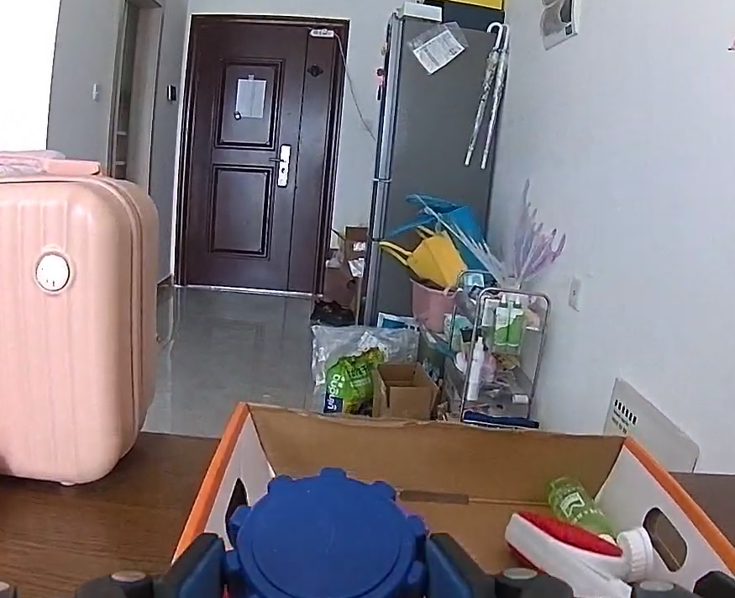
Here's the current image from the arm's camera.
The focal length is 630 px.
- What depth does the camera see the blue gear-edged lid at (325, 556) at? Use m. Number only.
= 0.136
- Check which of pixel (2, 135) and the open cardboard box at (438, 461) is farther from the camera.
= pixel (2, 135)
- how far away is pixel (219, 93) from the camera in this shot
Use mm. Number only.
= 4475
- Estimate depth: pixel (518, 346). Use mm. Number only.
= 1938
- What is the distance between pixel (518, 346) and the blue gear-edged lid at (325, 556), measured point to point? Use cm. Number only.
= 186.8
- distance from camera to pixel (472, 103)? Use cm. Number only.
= 291.5
